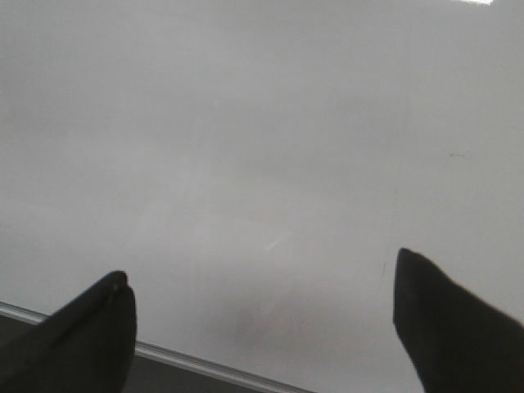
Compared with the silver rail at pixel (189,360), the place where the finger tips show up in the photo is higher.
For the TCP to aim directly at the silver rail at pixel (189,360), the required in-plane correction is 7.0 cm to the left and 21.8 cm down.
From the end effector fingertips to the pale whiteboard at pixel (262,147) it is 19.5 cm.
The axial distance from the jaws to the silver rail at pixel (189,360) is 20.4 cm.
